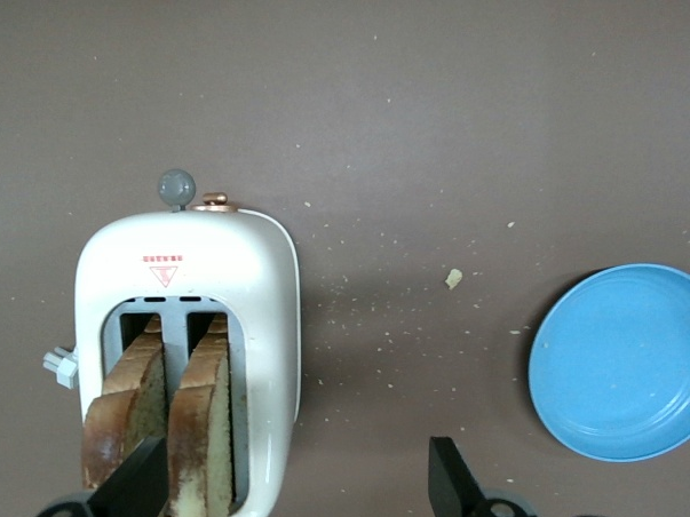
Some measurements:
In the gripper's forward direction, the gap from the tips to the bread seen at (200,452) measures 4.6 cm.
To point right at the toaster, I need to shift 7.3 cm left and 6.3 cm up.
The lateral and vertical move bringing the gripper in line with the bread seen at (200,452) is 5.1 cm left and 2.5 cm down.
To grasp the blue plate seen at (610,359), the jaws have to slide right.
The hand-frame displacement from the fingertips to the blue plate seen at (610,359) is 29.3 cm right, 4.2 cm down and 27.4 cm forward.
